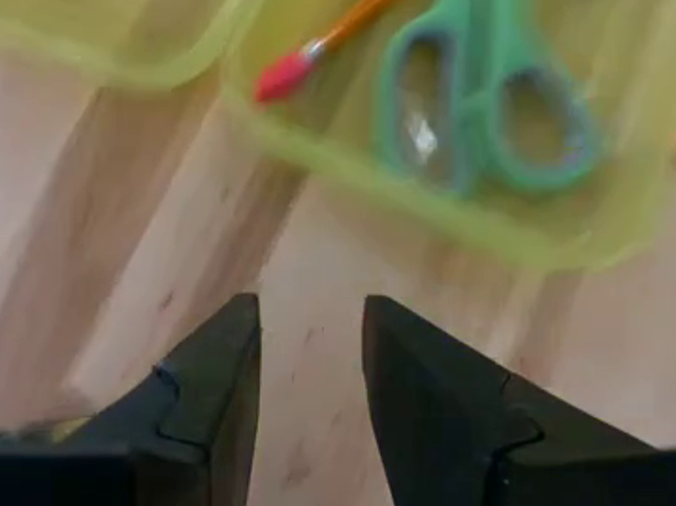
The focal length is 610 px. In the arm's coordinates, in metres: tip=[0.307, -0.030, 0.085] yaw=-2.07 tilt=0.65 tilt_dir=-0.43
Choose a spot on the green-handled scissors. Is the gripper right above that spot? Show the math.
Green-handled scissors: pixel (484, 64)
Going straight down, the gripper lands at: (312, 363)
Error right in the picture ≈ 0.063 m
Error up in the picture ≈ 0.103 m
Picture right, in the arm's axes = (cos(yaw), sin(yaw)) = (cos(-2.07), sin(-2.07)) = (-0.479, -0.878)
Picture up, in the arm's axes = (-sin(yaw), cos(yaw)) = (0.878, -0.479)
Move = error right × picture right + error up × picture up = 0.063 × (-0.479, -0.878) + 0.103 × (0.878, -0.479) = (0.060, -0.105) m
Target = tip + move = (0.307, -0.030) + (0.060, -0.105) = (0.367, -0.135) m
Distance to move = √(0.060² + (-0.105)²) = 0.121 m
Lined up (within 0.02 m)? 0.121 ≥ 0.02, so no
